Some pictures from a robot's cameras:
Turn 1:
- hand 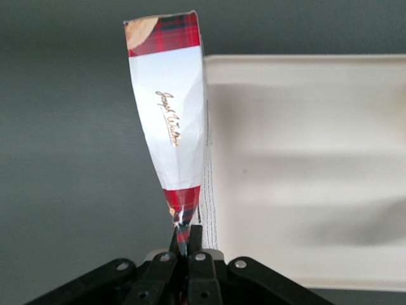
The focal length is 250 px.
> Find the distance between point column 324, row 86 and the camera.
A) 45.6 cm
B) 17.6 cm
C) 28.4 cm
C
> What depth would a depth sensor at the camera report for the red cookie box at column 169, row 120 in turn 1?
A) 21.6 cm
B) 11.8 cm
B
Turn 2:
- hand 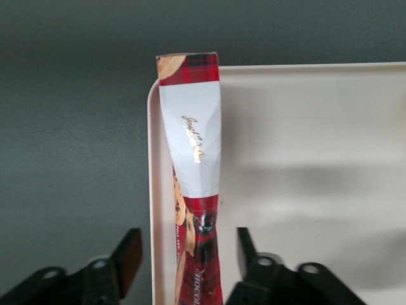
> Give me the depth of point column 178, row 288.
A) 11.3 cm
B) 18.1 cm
B
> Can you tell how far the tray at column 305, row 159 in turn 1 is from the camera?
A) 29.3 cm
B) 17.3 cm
A
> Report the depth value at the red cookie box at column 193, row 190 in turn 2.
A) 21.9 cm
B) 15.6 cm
B
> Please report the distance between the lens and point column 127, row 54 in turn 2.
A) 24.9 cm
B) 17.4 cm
A
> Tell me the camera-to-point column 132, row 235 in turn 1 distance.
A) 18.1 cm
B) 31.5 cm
B
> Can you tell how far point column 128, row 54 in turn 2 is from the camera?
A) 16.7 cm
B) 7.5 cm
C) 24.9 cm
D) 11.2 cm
C
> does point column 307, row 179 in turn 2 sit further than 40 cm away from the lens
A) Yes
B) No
B
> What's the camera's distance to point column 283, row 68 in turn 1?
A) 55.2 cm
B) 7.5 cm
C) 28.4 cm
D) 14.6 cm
C
